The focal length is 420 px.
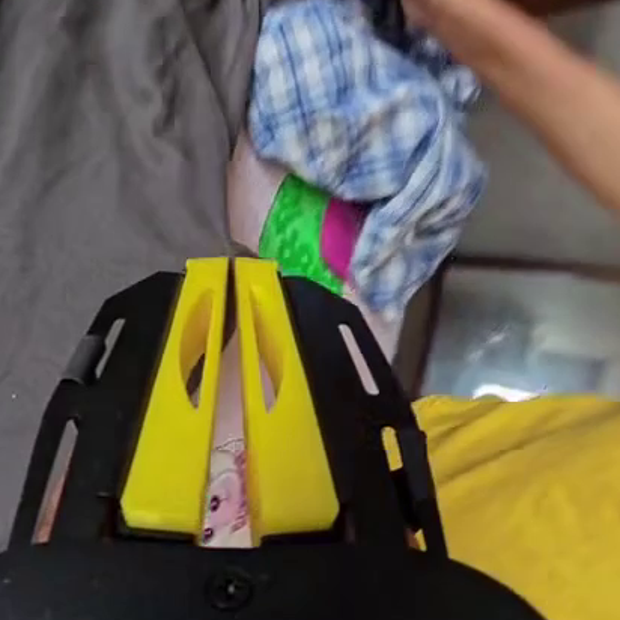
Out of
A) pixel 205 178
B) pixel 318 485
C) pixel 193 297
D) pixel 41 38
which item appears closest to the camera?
pixel 318 485

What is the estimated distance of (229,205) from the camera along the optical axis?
31.4cm

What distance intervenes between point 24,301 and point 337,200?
0.995 ft

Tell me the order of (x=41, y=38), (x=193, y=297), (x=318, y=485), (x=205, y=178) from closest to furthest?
(x=318, y=485), (x=193, y=297), (x=41, y=38), (x=205, y=178)

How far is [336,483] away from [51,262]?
0.200 metres

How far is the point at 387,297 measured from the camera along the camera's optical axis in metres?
0.454

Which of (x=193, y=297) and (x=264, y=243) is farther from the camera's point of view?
(x=264, y=243)

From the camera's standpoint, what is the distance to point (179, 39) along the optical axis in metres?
0.233

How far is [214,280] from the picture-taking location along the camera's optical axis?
0.110 meters

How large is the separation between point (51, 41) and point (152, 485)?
0.796 feet

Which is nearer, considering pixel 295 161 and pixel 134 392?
pixel 134 392

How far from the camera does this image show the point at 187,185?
0.249 meters

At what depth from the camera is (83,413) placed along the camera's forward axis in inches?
2.80

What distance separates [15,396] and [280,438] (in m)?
0.192

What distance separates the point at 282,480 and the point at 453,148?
0.349m

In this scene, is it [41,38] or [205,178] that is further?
[205,178]

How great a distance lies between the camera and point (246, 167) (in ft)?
1.062

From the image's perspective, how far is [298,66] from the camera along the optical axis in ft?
0.944

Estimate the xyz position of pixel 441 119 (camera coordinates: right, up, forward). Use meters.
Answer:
(0.117, 0.156, 0.334)

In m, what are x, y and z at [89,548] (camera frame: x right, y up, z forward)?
(-0.029, -0.034, 0.049)

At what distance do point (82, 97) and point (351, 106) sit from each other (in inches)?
7.94

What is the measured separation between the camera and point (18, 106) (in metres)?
0.172

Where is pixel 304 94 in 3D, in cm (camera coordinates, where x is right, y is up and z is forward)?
(0.1, 16.2, 29.6)
